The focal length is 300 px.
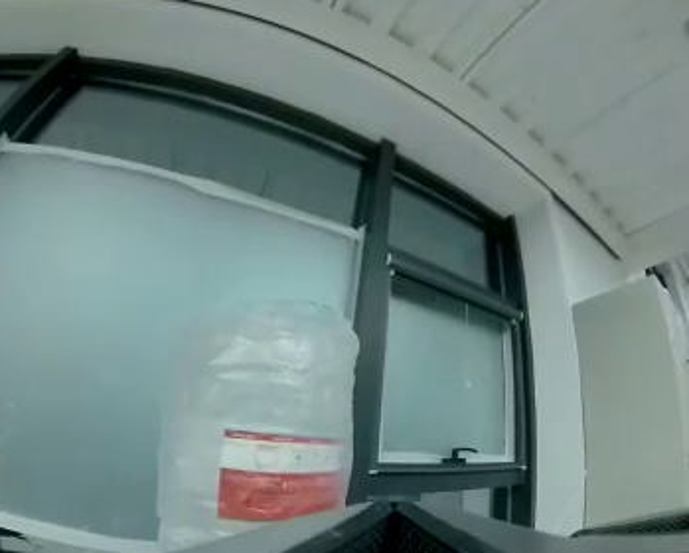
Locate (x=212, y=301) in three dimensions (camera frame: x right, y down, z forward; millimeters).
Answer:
(-414, 64, 923)

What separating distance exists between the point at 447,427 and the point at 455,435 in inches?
2.18

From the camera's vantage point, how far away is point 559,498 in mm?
809

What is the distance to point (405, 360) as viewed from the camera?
1.10m

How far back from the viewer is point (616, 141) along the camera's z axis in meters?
1.40

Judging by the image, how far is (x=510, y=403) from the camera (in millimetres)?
1186

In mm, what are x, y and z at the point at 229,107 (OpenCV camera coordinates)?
(-538, -803, 1374)

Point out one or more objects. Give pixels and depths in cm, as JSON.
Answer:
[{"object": "bottle", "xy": [259, 445], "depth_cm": 27.9}]

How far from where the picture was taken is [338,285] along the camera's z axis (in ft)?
3.68

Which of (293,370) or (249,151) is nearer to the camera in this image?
(293,370)

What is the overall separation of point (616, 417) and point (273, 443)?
127.0 centimetres

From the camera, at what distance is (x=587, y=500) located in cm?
71.0

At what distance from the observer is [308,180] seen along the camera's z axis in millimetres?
1395

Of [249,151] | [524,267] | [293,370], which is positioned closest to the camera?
[293,370]

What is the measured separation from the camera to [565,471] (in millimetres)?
851

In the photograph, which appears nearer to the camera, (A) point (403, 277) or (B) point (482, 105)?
(A) point (403, 277)

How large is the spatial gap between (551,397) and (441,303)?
0.69 m

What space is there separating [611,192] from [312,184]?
2045 millimetres
